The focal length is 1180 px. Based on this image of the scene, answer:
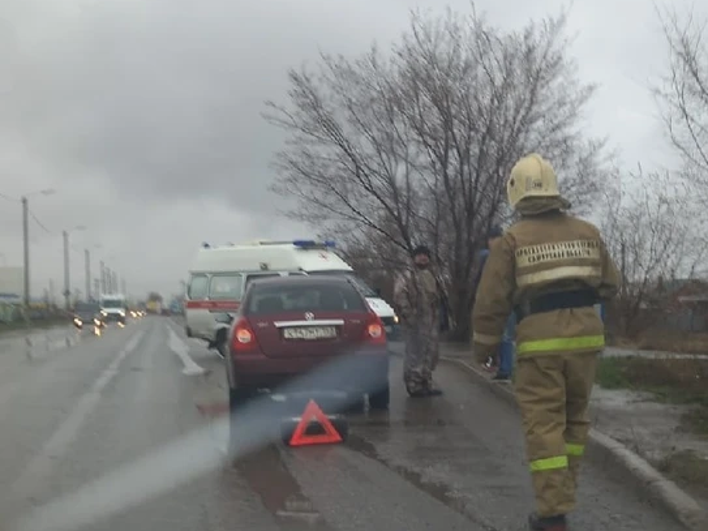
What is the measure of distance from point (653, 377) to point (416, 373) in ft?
10.8

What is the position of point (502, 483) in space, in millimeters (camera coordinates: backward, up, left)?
(-8922, -1636, -1120)

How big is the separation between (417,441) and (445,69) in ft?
47.8

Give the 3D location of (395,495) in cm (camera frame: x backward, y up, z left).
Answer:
(-848, -163, -30)

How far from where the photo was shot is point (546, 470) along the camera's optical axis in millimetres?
7022

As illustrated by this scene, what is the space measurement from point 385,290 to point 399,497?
981 inches

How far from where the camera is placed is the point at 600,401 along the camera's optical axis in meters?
13.2

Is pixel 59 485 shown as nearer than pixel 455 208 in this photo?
Yes

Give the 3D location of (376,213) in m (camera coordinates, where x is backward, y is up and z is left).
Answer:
(-26.44, 1.17, -0.50)

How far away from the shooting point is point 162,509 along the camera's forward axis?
7.95 metres

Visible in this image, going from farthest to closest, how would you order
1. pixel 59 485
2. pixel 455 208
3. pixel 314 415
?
pixel 455 208 > pixel 314 415 > pixel 59 485

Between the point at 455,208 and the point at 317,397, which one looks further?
the point at 455,208

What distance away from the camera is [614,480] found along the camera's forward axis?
8.86 meters

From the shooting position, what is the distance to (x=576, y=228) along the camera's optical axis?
7.16 metres

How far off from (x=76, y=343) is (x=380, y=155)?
13040 millimetres

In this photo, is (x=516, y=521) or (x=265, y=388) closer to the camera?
(x=516, y=521)

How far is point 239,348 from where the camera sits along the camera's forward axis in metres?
12.5

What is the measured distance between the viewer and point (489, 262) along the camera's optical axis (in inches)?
285

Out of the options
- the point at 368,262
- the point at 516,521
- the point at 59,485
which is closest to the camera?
the point at 516,521

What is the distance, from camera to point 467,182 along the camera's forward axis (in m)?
24.4

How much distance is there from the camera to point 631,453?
933 centimetres

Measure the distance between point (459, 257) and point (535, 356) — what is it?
1792cm

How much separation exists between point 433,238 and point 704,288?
978 cm
